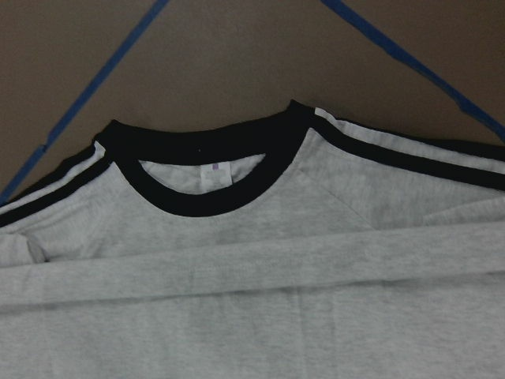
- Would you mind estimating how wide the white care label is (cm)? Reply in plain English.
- It measures about 2.5 cm.
